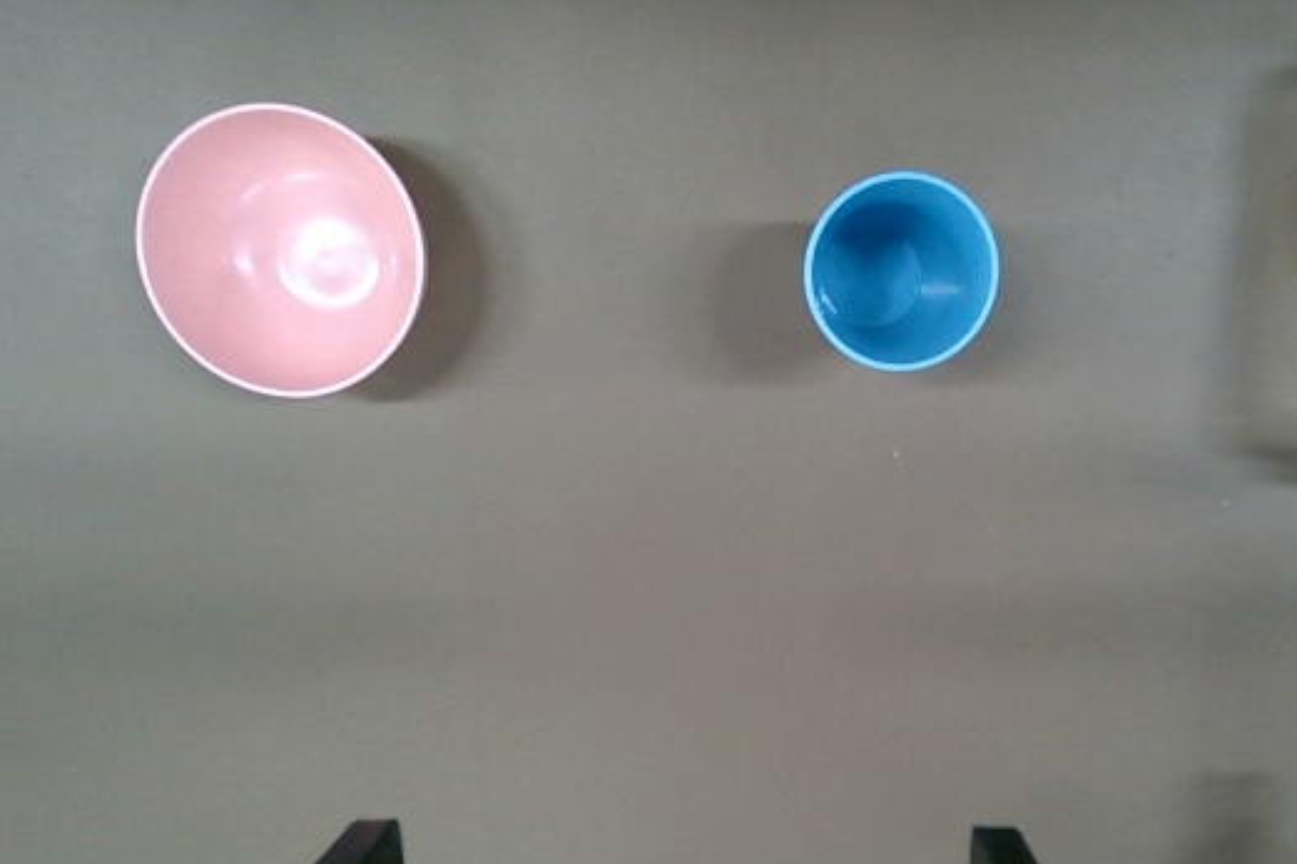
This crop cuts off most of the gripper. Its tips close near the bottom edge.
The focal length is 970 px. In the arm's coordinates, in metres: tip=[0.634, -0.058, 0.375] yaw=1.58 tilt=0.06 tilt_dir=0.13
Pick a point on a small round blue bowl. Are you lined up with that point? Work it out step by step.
Small round blue bowl: at (899, 257)
Going straight down, the gripper lands at: (729, 483)
Error right in the image ≈ 0.093 m
Error up in the image ≈ 0.122 m
Image right, in the arm's axes = (cos(yaw), sin(yaw)) = (cos(1.58), sin(1.58)) = (-0.009, 1.000)
Image up, in the arm's axes = (-sin(yaw), cos(yaw)) = (-1.000, -0.009)
Move = error right × image right + error up × image up = 0.093 × (-0.009, 1.000) + 0.122 × (-1.000, -0.009) = (-0.123, 0.092) m
Target = tip + move = (0.634, -0.058) + (-0.123, 0.092) = (0.511, 0.034) m
Distance to move = √((-0.123)² + 0.092²) = 0.154 m
Lined up (within 0.02 m)? 0.154 ≥ 0.02, so no
